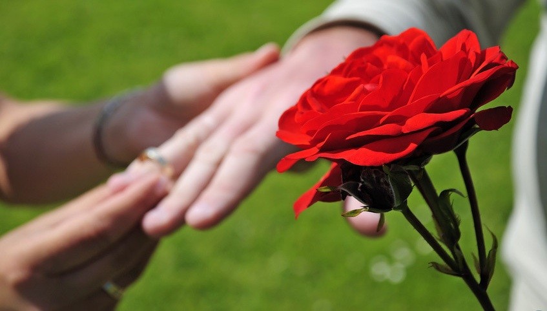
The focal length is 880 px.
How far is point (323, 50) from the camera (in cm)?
53.4
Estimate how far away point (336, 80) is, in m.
0.309
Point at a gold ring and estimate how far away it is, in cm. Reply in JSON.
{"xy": [157, 160], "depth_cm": 56.1}
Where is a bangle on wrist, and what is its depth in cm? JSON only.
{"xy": [103, 124], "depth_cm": 66.8}
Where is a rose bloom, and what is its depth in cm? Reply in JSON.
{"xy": [395, 104], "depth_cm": 29.6}
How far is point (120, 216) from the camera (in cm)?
50.2
